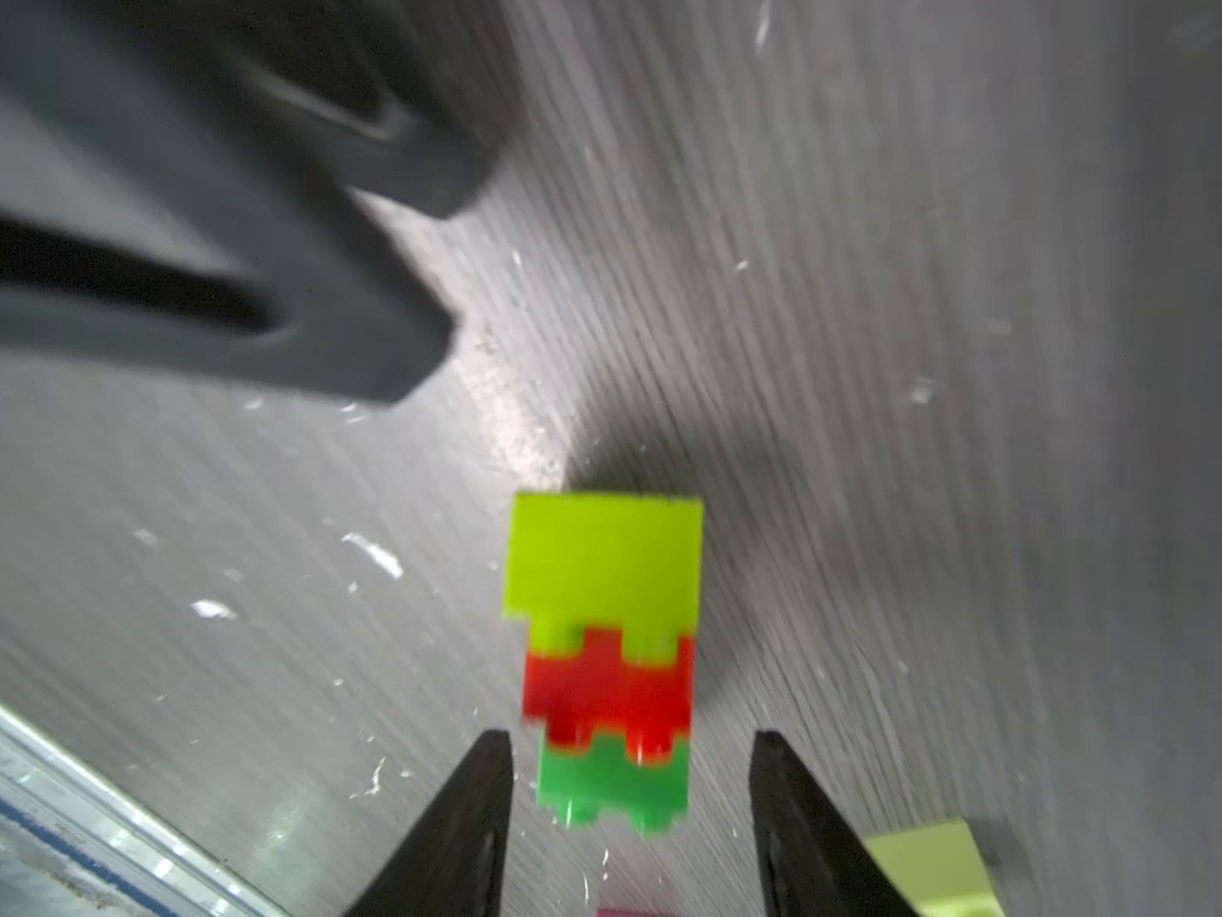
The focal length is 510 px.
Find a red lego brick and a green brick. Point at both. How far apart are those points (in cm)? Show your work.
Red lego brick: at (586, 695), depth ≈ 9.1 cm
Green brick: at (601, 552), depth ≈ 8.5 cm
Offset across the image ≈ 2.5 cm
Depth offset = 9.1 - 8.5 = 0.6 cm
Total distance = √(offset across the image² + depth offset²) = √(2.5² + 0.6²) = 2.6 cm
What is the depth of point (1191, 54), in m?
0.069
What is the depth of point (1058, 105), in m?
0.073
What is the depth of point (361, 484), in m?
0.119
